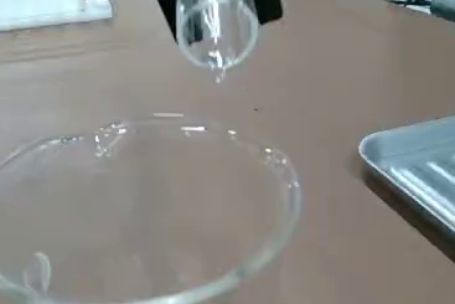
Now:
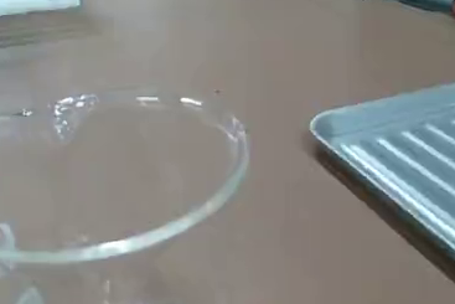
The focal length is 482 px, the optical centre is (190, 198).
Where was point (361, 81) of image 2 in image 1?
[405, 100]
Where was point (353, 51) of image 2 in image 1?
[395, 68]
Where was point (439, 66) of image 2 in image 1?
out of view
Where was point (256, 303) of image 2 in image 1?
out of view
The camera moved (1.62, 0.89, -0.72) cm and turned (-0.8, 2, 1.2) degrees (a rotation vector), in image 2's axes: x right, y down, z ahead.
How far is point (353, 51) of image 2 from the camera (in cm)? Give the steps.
In image 1: (395, 68)
Lens distortion: small
Without the rotation = (395, 68) rotated by (0.8, -2, -1.2) degrees = (373, 59)
Disparity in x = 373 - 353 = 20 px
Pixels from centre = 373 - 190 = 183 px
Depth = (focal length * move right - pixels from centre * move ahead) / disparity = (482 * 1.62 - 183 * (-0.72)) / 20 = (780.84 - (-131.76)) / 20 = 912.6 / 20 = 45.6 cm
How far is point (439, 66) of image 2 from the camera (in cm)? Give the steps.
In image 1: out of view, so can't triangulate
Depth: about 40.6 cm
